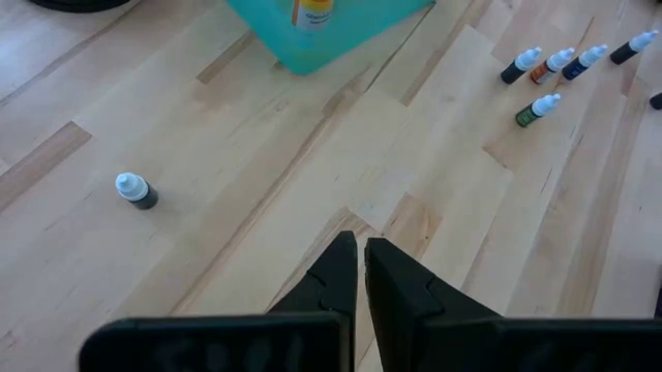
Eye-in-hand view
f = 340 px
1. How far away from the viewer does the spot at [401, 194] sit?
31.2 cm
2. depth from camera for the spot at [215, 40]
32.2 cm
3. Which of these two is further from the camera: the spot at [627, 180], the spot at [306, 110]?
the spot at [627, 180]
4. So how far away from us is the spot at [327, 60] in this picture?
33.4 cm
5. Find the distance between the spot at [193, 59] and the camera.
31.0 cm
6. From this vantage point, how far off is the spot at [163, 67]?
30.2 cm
